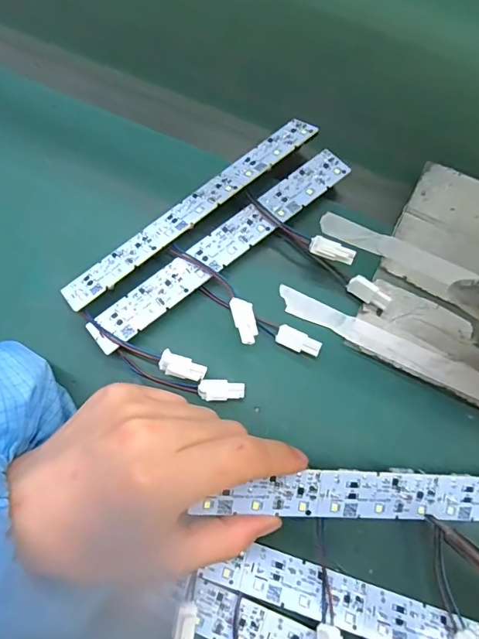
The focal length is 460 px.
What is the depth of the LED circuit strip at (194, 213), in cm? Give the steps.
Edge pixels: (67, 303), (311, 124)
True span ≈ 19.2 cm
Span in pixels = √((311 − 67)² + (303 − 124)²) = 303 px
Distance from the camera = focal length × true span / span in pixels = 460 × 19.2 / 303 = 29.1 cm
